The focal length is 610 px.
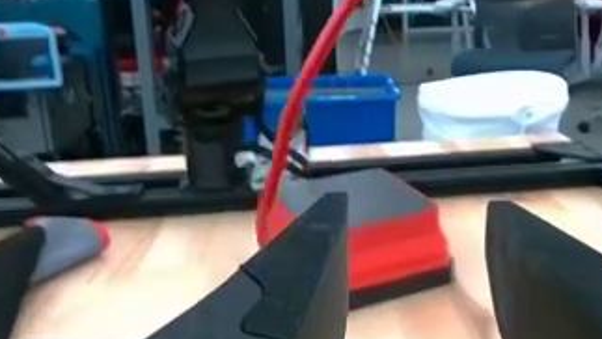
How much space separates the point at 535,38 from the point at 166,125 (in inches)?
67.66

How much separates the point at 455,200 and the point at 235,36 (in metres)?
0.24

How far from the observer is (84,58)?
7.447ft

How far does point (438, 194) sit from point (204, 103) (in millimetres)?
227

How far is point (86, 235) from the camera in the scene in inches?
19.00

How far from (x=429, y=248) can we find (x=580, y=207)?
193mm

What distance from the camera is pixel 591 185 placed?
55.1 centimetres

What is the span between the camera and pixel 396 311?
382 millimetres

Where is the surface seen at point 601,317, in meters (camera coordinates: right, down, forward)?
(0.033, 0.016, 0.064)

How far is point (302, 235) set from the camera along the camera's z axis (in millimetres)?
87

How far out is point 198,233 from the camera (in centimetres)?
51.7

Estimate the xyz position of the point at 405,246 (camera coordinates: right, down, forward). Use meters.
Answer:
(0.069, 0.050, 0.395)

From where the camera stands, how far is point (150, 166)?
2.160 ft

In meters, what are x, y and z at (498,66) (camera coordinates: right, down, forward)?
(0.848, -0.442, 2.488)

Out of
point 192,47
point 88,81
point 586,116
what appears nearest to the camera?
point 192,47

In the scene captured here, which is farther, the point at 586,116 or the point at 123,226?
the point at 586,116

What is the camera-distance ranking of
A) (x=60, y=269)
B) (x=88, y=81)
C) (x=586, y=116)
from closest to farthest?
(x=60, y=269), (x=88, y=81), (x=586, y=116)

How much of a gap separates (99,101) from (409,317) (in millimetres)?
2203

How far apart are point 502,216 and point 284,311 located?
4.5 cm

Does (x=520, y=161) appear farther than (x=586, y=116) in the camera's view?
No

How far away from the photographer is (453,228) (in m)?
0.49

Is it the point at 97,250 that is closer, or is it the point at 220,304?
the point at 220,304

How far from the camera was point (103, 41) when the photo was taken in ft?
7.42
